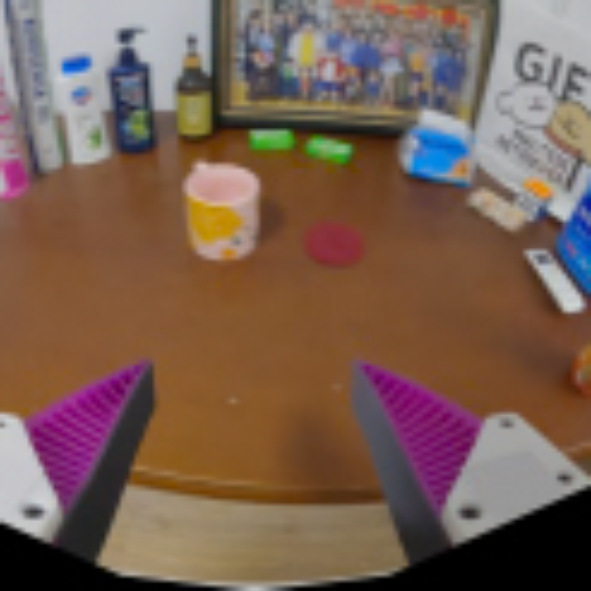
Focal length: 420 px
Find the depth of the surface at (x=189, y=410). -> about 16.1 inches
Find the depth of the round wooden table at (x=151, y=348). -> about 17.9 inches
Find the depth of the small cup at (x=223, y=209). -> about 19.3 inches
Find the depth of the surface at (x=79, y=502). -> about 2.9 inches
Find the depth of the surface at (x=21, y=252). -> about 20.7 inches
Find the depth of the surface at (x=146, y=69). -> about 24.6 inches
